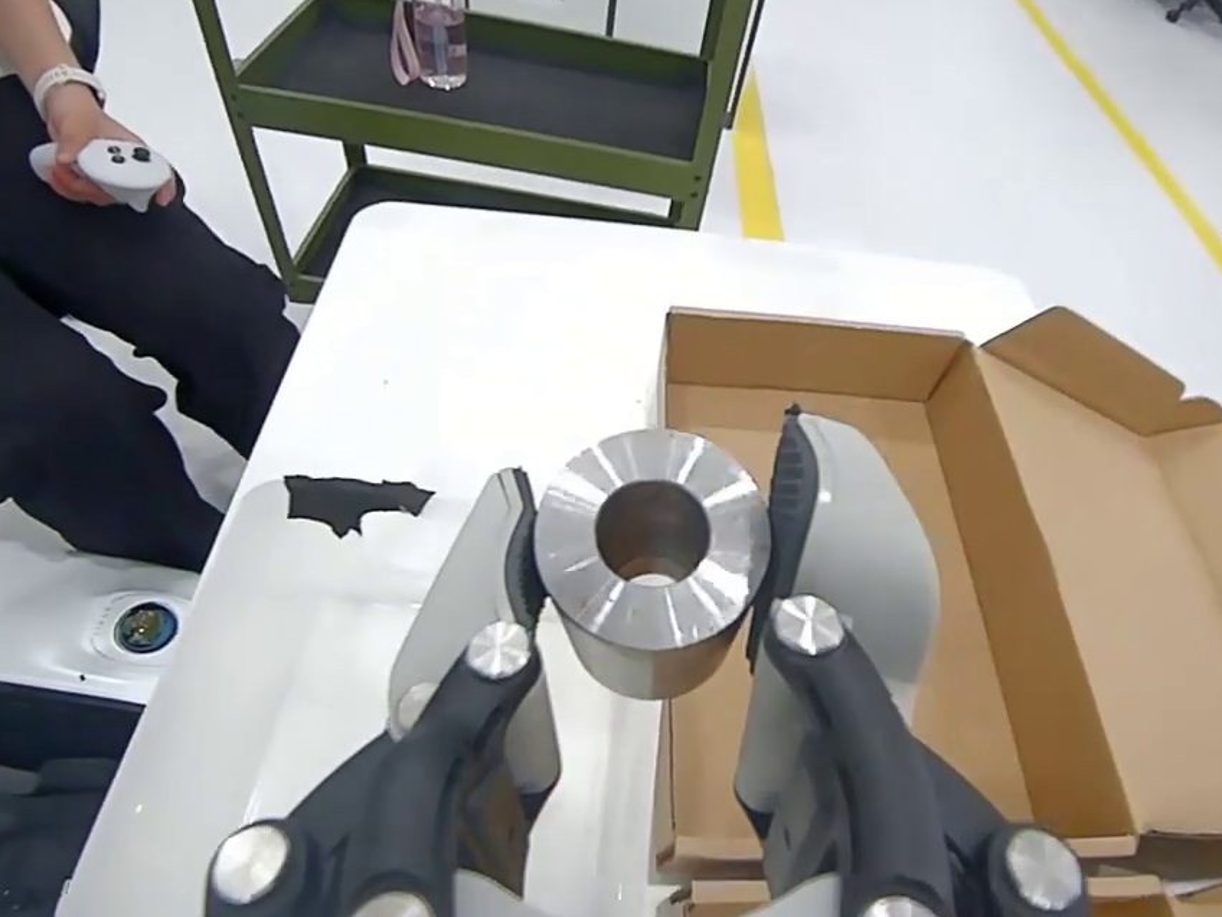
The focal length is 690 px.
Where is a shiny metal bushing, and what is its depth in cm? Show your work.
Location: (647, 614)
Opposite edges: (557, 607), (765, 508)
Span in the image = √((765 - 557)² + (607 - 508)²) = 230 px
Physical span ≈ 3.7 cm
Distance from the camera = focal length · physical span / span in the image = 690 · 3.7 / 230 = 11.1 cm
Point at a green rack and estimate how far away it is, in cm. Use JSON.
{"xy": [551, 103], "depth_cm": 103.8}
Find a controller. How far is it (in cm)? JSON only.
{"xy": [128, 170], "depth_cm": 57.2}
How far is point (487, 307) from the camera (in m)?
0.522
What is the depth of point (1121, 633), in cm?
36.8
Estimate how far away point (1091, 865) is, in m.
0.287
